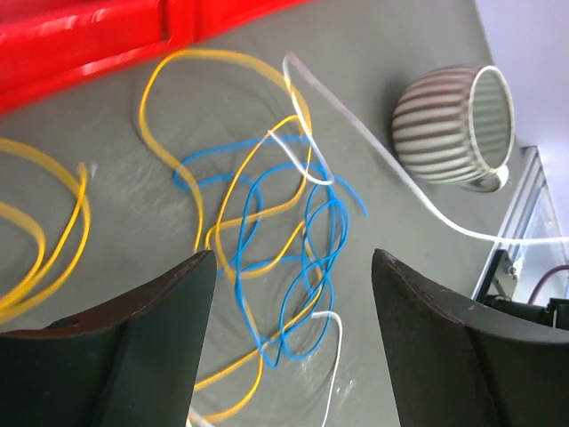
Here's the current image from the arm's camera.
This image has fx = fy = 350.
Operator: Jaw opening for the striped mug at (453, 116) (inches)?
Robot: 4.3 inches
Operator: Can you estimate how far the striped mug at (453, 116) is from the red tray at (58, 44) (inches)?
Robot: 9.8 inches
